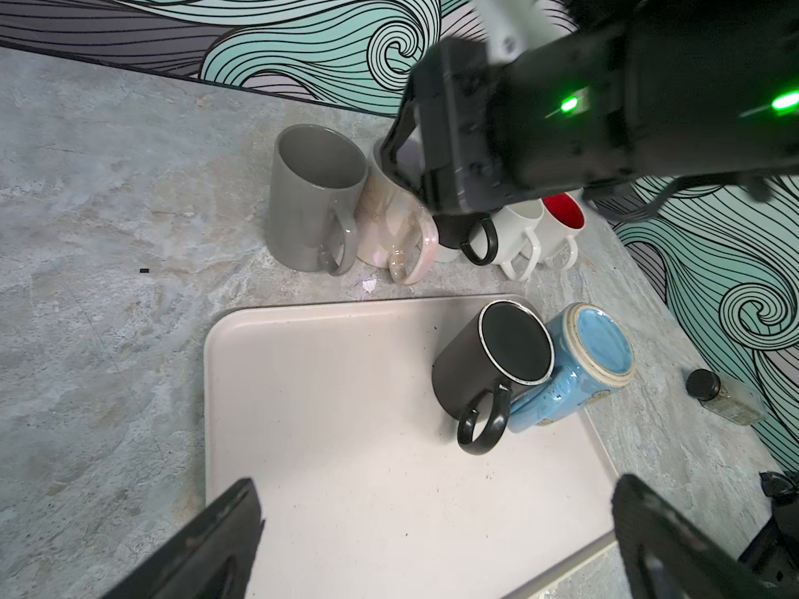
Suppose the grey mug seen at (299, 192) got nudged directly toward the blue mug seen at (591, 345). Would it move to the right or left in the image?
Right.
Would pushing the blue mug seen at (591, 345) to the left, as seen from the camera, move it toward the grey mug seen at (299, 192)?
Yes.
